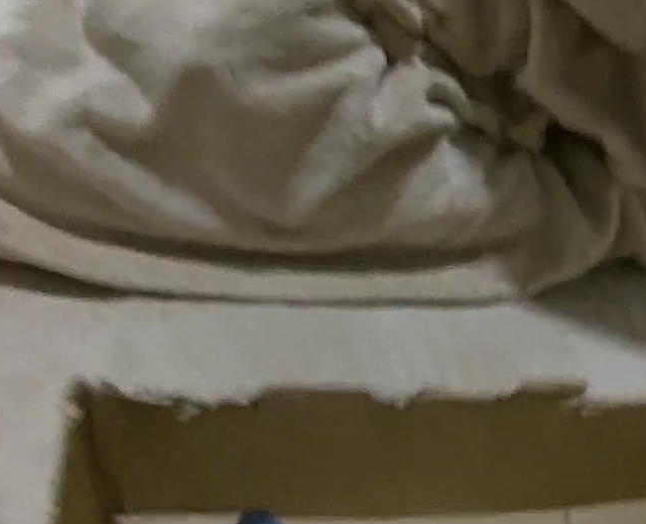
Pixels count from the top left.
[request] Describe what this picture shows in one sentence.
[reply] A heap of wrinkled beige fabric lies on a pale surface, with a brown area with a ragged upper edge below it and a small dark blue shape at the bottom of the view.
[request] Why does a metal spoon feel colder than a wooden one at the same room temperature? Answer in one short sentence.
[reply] Metal conducts heat away from your hand faster than wood does.
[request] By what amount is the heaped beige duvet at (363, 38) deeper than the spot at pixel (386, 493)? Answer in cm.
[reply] 9.8 centimeters
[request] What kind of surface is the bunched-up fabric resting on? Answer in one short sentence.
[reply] It is resting on a pale, flat surface.
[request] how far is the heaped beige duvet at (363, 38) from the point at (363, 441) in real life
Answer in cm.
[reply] 21.5 centimeters
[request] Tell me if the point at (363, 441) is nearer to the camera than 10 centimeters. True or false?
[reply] false
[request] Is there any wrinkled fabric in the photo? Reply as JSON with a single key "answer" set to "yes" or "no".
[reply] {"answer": "yes"}
